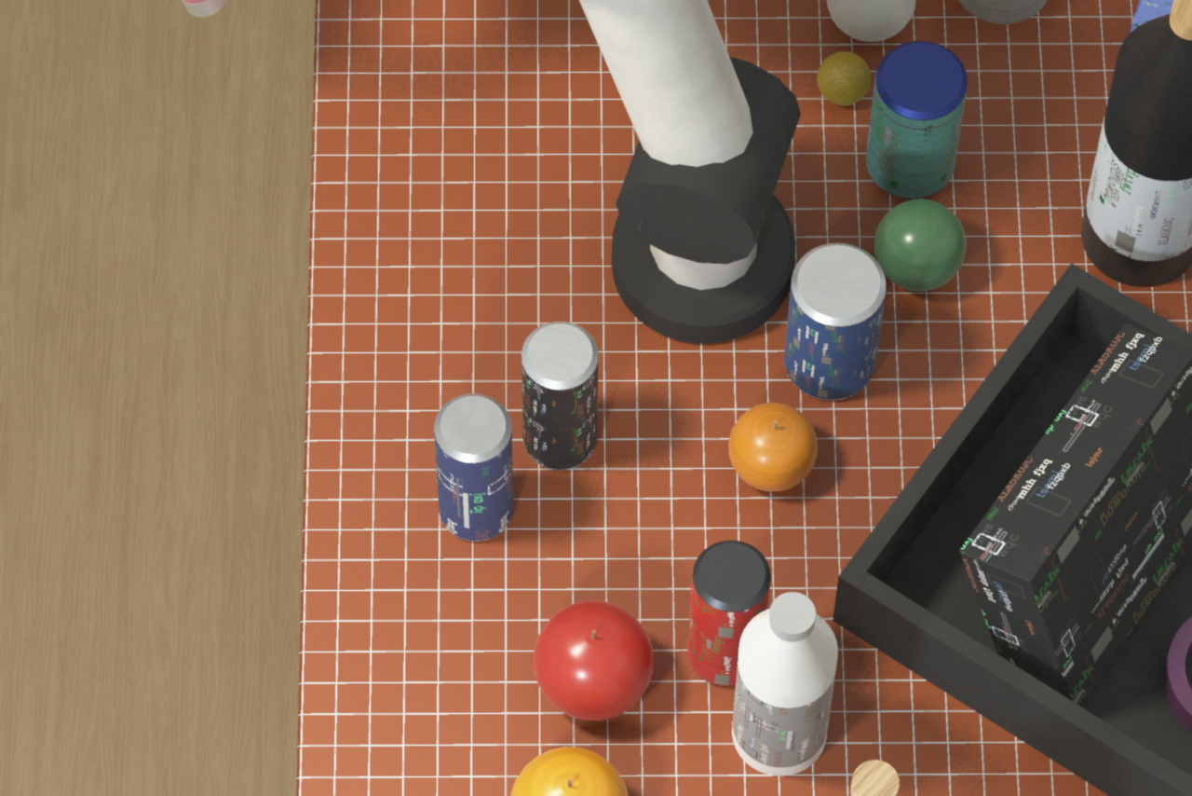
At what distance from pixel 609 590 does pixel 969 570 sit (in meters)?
0.28

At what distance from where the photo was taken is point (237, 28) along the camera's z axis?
4.39 metres

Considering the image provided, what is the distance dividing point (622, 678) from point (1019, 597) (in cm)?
27.6

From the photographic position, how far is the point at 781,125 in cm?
308.7

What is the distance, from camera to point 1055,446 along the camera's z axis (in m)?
3.01

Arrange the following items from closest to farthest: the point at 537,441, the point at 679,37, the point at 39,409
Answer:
the point at 679,37
the point at 537,441
the point at 39,409

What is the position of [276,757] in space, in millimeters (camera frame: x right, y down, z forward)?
(-291, 327, 4040)

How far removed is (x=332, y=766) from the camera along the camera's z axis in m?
3.06

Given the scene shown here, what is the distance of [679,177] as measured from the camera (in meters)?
3.04

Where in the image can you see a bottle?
(784, 687)

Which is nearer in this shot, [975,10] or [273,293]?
[975,10]

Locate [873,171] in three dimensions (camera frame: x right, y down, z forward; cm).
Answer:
(20.4, -16.7, 325.9)

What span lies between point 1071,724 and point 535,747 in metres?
0.37

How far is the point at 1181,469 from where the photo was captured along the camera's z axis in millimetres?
3064

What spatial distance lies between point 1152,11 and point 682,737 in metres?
0.67

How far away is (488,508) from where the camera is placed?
3.09 meters

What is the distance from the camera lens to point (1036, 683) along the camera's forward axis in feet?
9.88

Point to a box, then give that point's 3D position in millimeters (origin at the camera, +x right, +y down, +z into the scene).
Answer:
(1091, 517), at (333, 80, 2982)

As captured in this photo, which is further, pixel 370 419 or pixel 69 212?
pixel 69 212
